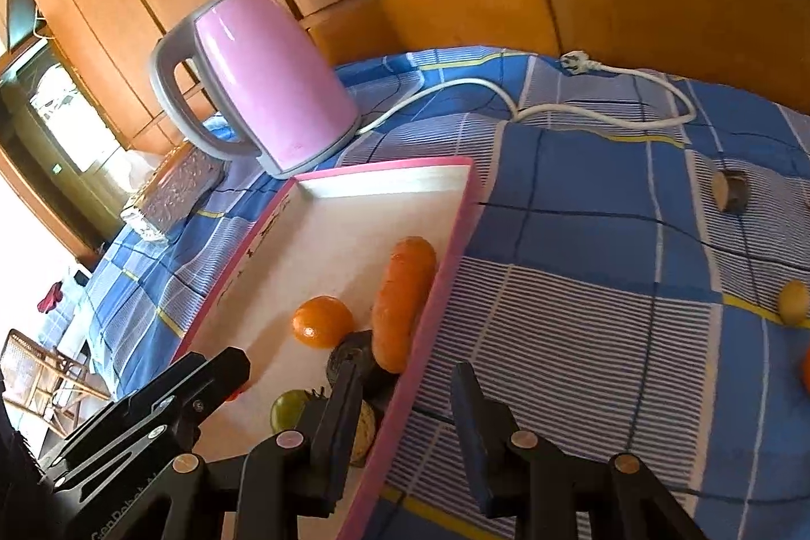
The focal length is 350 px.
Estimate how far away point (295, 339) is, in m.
0.23
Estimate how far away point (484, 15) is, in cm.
34.6
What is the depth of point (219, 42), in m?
0.27
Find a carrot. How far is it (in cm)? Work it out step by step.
Position in the image: (403, 290)
Edges: (376, 295), (420, 309)
Apparent span = sqrt((420 - 376)^2 + (309 - 295)^2) = 46 px
Actual span: about 2.5 cm
Distance from the camera = focal length * actual span / apparent span = 350 * 2.5 / 46 = 19.0 cm
